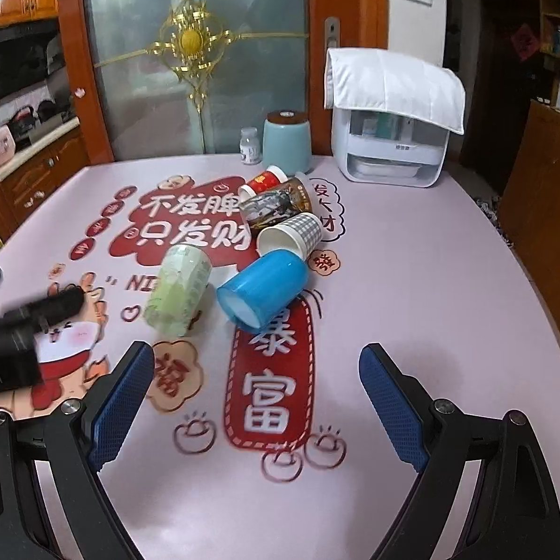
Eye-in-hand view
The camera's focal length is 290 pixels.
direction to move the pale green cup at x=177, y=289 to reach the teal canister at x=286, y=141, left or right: right
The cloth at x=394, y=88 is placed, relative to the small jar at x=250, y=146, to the right in this shot.
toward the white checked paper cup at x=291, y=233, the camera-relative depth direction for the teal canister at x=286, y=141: closer
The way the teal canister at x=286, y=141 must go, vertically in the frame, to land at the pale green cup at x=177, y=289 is down.
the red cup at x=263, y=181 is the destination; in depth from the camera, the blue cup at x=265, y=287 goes farther
